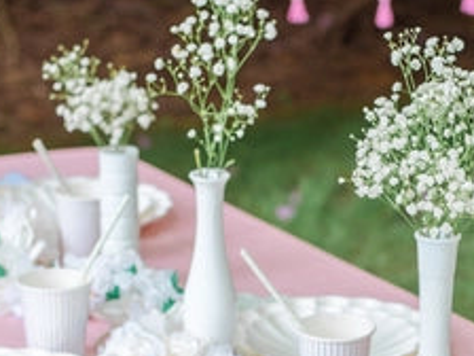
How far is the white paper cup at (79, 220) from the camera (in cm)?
263.2
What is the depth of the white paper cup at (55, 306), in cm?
227.7
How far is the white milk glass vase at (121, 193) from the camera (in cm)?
256.1
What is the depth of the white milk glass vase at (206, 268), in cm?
224.4
